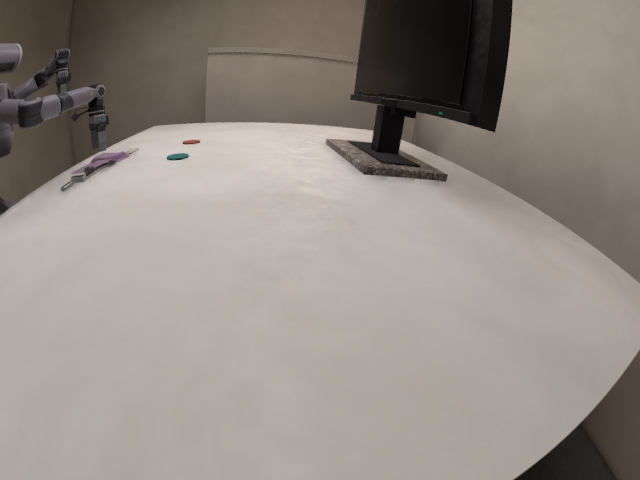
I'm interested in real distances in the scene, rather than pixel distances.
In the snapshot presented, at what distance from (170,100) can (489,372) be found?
137.94 inches

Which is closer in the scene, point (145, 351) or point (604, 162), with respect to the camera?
point (145, 351)

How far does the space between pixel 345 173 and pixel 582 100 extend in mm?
1577

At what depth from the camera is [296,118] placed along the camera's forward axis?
2.54 metres

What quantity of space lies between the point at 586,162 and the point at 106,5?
15.257 feet

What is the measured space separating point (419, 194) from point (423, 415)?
2.178ft

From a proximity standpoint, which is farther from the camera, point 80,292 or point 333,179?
point 333,179

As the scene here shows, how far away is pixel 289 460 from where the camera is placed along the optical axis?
172 millimetres

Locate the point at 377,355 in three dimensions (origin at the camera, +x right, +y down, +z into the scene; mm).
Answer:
(61, 122, 277)

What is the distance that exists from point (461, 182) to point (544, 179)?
98.3cm

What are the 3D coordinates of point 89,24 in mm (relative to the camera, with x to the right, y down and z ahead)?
(-2710, -2534, 1816)

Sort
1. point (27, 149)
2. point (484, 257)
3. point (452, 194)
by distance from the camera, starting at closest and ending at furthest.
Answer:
point (484, 257)
point (452, 194)
point (27, 149)

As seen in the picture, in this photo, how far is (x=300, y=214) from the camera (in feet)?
1.86

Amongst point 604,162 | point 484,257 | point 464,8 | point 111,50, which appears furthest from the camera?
point 111,50

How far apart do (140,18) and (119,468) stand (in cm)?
376.5

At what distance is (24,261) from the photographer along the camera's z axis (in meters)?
0.30

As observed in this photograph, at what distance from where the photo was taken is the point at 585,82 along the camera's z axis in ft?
3.06

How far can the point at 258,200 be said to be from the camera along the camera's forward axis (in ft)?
2.00

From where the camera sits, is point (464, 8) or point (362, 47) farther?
point (362, 47)

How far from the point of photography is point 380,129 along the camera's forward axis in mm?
1046

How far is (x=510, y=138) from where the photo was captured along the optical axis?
163.1 cm

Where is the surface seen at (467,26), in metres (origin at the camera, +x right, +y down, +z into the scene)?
(0.402, -0.582, 0.541)

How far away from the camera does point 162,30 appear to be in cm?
218.8
